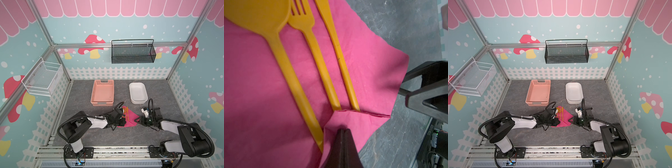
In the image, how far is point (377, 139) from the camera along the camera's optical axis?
5.40 inches

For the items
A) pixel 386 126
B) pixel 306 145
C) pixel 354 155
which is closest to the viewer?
pixel 354 155

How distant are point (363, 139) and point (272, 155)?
8.7 centimetres

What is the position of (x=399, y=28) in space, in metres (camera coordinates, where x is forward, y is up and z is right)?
(0.169, 0.101, 0.125)

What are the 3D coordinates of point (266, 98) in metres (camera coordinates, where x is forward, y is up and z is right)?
(0.069, -0.009, -0.047)

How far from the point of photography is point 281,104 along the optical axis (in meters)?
0.073

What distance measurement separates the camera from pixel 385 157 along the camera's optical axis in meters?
0.147

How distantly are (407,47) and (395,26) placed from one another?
0.176ft

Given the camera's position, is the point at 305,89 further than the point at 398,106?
No

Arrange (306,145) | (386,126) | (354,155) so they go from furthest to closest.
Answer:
(386,126) > (306,145) > (354,155)

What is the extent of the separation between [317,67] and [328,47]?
0.87 inches

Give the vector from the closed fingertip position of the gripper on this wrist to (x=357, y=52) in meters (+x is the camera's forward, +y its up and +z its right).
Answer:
(0.013, 0.083, 0.018)

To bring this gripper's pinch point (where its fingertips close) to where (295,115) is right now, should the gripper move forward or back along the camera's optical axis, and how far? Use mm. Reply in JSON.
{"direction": "back", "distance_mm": 18}

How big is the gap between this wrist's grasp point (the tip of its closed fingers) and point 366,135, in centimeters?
3.7

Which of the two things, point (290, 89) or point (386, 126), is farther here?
point (386, 126)

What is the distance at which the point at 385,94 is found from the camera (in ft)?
0.430

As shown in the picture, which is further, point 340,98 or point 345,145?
point 340,98

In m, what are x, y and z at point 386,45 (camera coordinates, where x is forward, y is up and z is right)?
(0.136, 0.055, 0.078)

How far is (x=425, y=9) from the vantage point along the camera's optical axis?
0.808 ft

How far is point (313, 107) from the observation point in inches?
3.34

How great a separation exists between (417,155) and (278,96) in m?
0.315

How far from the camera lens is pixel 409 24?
0.192 metres

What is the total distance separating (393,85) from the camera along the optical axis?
0.136 metres

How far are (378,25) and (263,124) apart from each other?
0.173 metres

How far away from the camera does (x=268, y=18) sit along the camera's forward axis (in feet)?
0.218

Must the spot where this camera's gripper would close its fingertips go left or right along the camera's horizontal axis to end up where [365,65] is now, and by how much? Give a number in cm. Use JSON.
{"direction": "right", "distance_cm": 3.0}

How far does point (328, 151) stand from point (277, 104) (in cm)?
5.9
